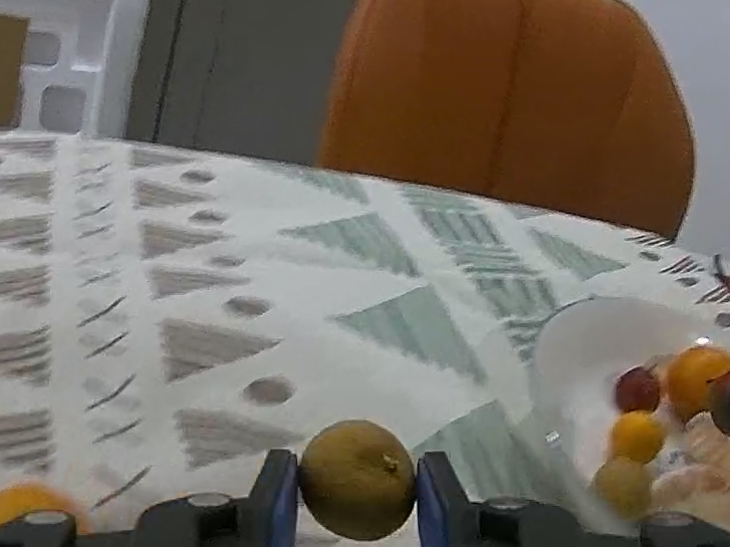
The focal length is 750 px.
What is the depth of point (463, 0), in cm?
71.3
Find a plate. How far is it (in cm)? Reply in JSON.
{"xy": [594, 340], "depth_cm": 35.9}
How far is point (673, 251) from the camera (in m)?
0.558
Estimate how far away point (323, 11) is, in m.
1.597
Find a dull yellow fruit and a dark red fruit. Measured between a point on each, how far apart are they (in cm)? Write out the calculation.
Dull yellow fruit: at (354, 463), depth ≈ 13.7 cm
Dark red fruit: at (639, 390), depth ≈ 34.8 cm
Gap in the image plane ≈ 13.8 cm
Depth gap = 34.8 − 13.7 = 21.1 cm
Distance = √(gap in the image plane² + depth gap²) = √(13.8² + 21.1²) = 25.2 cm
